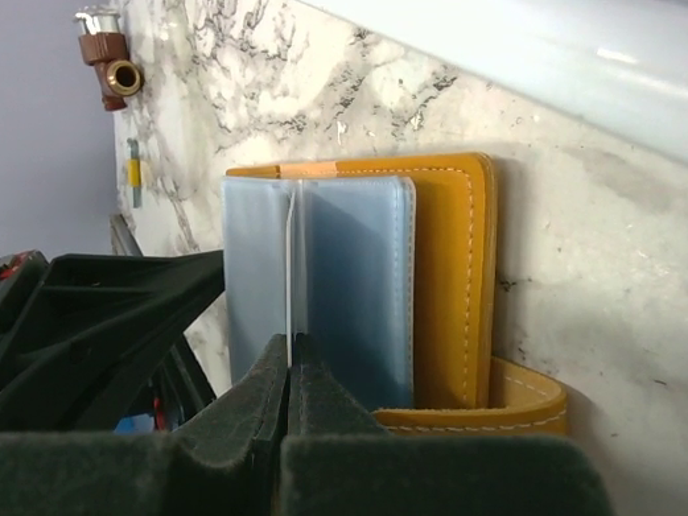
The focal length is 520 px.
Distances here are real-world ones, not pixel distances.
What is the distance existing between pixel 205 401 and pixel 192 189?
0.141 metres

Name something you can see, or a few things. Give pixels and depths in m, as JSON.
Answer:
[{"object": "orange cover", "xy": [458, 279], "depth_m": 0.103}, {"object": "brown tap fitting", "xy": [108, 71], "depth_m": 0.390}]

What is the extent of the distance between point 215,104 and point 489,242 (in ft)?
0.629

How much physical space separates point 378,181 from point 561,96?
2.81 inches

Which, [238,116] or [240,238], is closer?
[240,238]

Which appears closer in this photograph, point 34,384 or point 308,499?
point 308,499

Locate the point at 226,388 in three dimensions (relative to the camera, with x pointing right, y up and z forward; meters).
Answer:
(-0.065, -0.073, 0.283)

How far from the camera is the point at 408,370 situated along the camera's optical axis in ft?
0.376

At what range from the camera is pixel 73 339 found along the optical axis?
176mm

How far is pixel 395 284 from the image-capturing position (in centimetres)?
11.2

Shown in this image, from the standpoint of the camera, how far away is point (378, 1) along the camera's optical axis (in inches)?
2.46

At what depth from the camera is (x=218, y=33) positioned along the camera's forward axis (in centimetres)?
24.0

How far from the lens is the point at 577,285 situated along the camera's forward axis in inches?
3.62

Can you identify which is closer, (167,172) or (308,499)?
(308,499)

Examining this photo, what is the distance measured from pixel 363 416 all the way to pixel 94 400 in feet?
0.456

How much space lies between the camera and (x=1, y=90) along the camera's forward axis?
1.786 feet

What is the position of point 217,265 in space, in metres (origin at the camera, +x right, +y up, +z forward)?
(-0.055, -0.003, 0.222)

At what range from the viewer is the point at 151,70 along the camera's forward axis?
376mm
